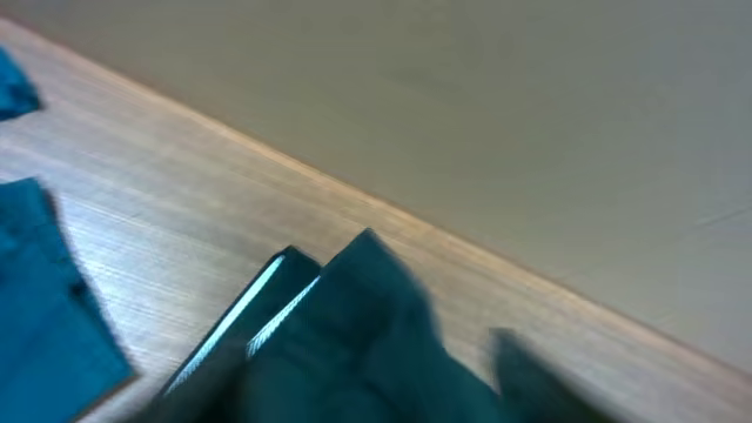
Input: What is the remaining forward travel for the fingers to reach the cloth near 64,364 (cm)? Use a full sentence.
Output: Along the tool axis, the cloth near 64,364 sits beyond the tool tip by 7.2 centimeters.
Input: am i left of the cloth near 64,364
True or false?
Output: false
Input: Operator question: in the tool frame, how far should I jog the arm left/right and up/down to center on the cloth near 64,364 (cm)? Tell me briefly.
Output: You'd move 16.5 centimeters left and 8.8 centimeters down.
